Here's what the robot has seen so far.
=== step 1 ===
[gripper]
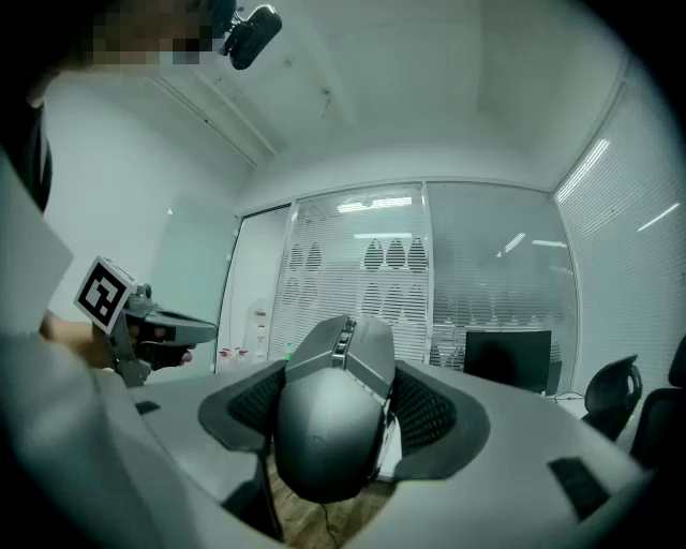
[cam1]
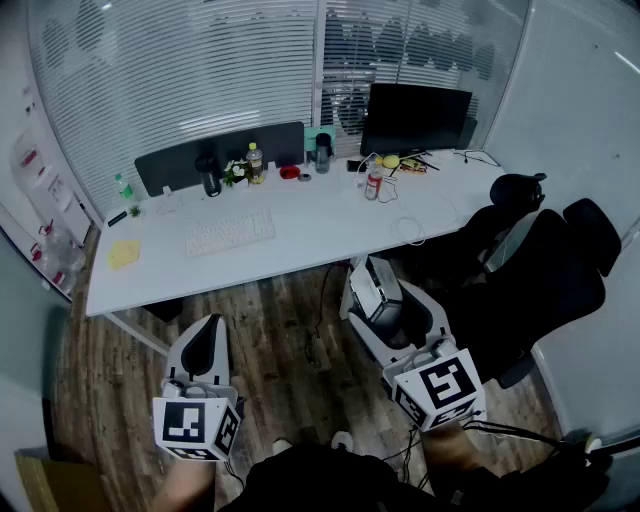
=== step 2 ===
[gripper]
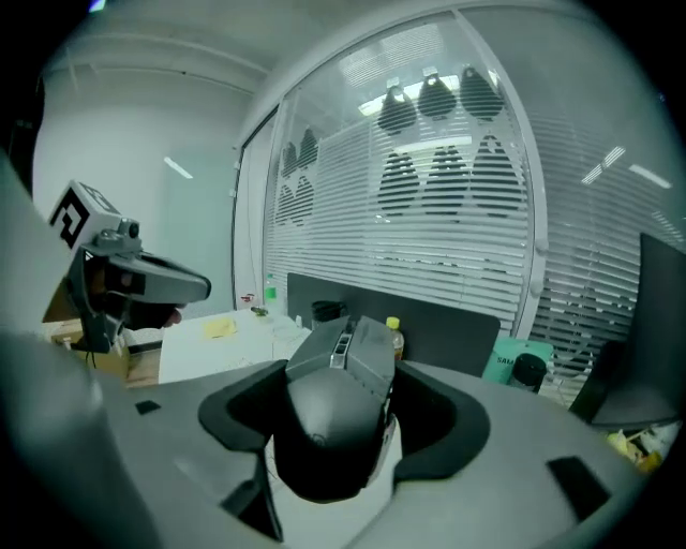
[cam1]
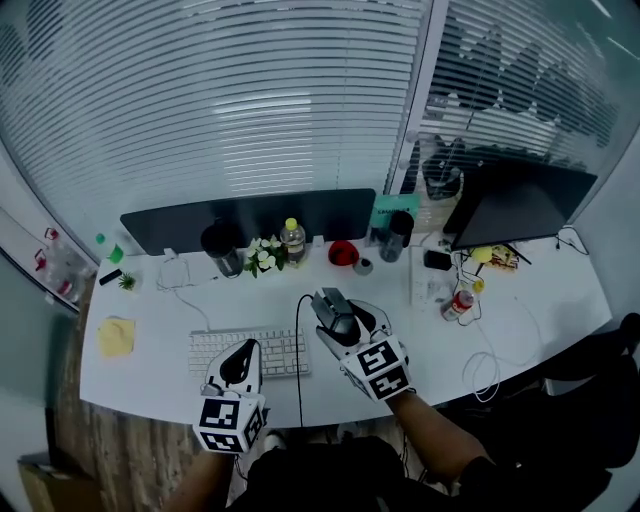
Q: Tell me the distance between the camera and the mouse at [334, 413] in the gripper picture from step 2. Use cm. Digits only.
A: 6.7
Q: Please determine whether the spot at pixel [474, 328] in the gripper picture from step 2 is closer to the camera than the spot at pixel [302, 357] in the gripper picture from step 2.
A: Nope.
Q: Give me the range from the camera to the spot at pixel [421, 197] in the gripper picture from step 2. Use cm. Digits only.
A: 42.6
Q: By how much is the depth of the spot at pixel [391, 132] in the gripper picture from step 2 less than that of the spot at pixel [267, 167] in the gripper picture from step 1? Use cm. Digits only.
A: 143.5
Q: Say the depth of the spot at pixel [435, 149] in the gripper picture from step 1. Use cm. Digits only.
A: 114.9
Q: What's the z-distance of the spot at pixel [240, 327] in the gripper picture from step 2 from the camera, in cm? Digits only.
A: 64.2
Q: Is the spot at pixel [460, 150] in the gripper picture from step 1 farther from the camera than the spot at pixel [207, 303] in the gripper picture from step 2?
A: Nope.
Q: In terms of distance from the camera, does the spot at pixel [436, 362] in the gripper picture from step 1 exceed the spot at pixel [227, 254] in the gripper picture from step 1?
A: Nope.
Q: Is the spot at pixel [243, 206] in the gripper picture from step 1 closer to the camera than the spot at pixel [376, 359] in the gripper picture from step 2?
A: Nope.
